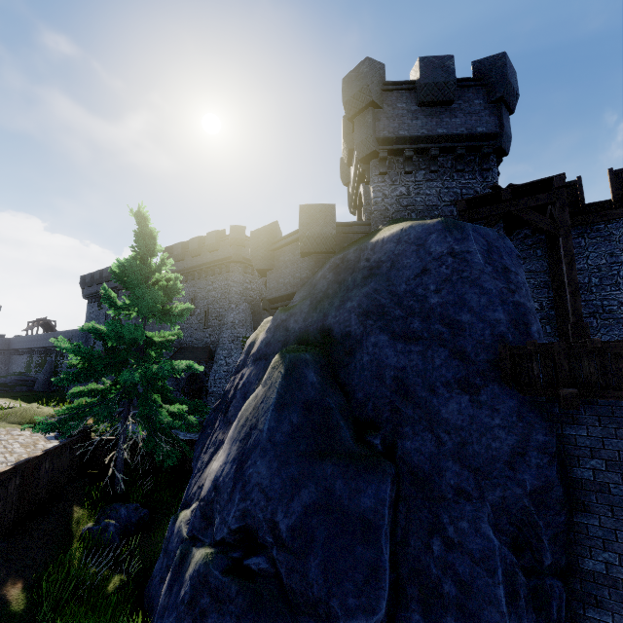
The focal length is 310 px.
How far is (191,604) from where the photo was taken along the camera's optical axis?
17.7 feet

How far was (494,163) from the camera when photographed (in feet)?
40.5

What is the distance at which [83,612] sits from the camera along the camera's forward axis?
6.64 metres

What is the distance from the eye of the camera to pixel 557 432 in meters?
5.92

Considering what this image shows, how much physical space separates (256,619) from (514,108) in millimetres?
17706

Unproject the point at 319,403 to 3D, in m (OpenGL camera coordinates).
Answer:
(0.18, -2.01, -6.81)

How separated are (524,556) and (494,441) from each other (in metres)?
1.86

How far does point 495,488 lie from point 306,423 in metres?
3.64

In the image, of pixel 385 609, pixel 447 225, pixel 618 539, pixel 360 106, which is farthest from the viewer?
pixel 360 106

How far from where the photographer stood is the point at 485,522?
535cm

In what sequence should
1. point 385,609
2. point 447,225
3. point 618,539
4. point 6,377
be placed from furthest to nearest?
point 6,377, point 447,225, point 618,539, point 385,609

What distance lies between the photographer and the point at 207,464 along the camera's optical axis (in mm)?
8656

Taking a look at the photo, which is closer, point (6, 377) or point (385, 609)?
point (385, 609)

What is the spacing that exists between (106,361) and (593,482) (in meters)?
13.4

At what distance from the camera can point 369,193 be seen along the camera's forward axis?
13.3m

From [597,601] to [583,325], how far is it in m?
6.19

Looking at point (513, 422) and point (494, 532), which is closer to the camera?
point (494, 532)

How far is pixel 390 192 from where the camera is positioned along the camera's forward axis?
12.4 meters

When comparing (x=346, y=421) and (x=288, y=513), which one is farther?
(x=346, y=421)

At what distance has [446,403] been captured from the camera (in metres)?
6.38

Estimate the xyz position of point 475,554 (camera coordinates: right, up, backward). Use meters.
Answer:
(2.72, -4.03, -5.16)

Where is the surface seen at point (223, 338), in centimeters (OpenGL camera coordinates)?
(-758, -230, -2681)

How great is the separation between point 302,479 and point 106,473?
9845mm
